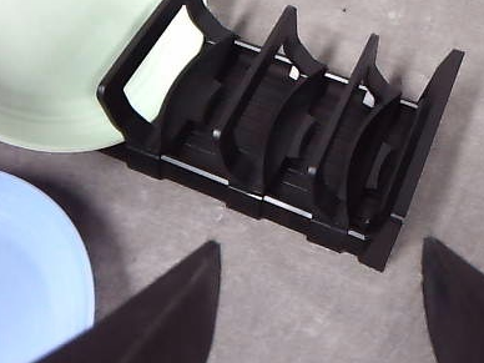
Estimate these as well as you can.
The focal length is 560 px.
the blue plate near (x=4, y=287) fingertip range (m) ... 0.268
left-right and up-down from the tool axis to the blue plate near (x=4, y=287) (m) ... 0.177 to the left, 0.127 down
